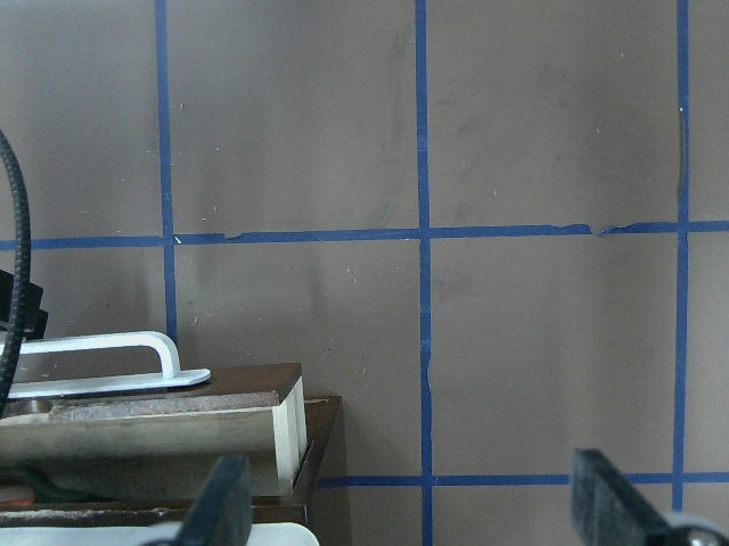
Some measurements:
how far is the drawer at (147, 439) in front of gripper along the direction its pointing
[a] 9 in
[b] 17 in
a
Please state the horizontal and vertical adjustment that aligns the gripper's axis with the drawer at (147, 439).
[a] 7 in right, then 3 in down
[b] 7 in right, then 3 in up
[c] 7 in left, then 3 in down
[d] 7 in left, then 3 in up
c
